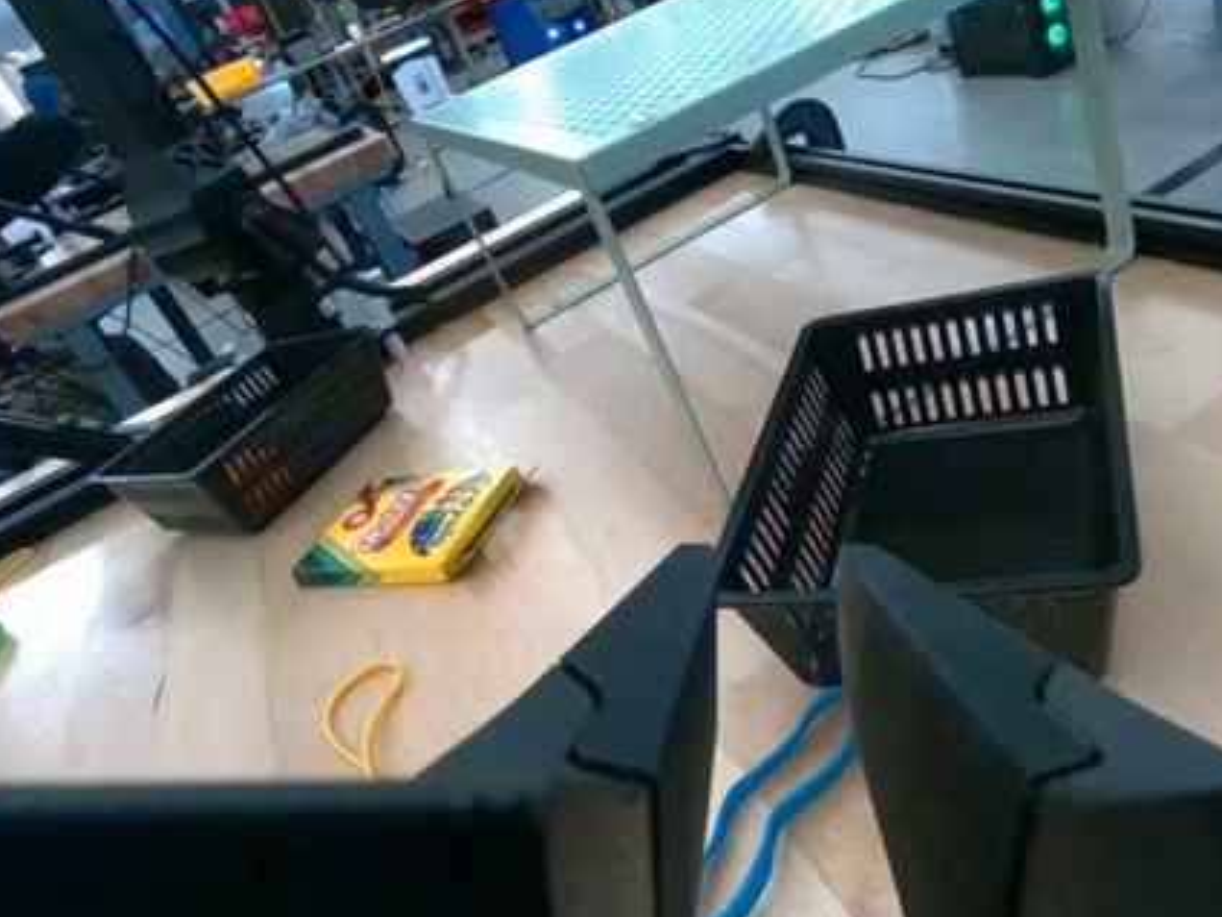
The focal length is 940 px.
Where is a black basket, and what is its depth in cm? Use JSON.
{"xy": [237, 451], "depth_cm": 51.4}
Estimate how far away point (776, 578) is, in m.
0.293
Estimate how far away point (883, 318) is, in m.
0.356
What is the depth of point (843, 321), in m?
0.362
